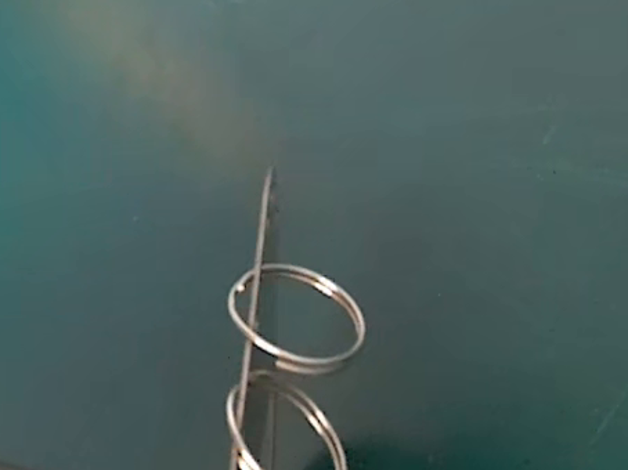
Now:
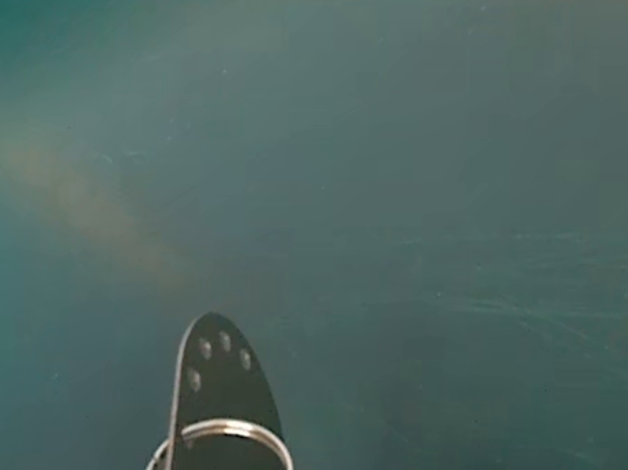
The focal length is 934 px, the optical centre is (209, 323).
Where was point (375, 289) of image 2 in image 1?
[499, 154]
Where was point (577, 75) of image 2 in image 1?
out of view
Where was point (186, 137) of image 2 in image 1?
out of view
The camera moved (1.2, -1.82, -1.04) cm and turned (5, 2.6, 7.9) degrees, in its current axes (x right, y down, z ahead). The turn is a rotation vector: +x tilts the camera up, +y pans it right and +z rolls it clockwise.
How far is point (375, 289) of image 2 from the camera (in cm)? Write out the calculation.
Match in image 1: (499, 154)
Lens distortion: small, but non-square pixels can throw off triangulation
Depth: about 23.9 cm
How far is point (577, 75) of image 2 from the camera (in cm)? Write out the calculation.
Match in image 1: out of view, so can't triangulate
Depth: about 22.1 cm
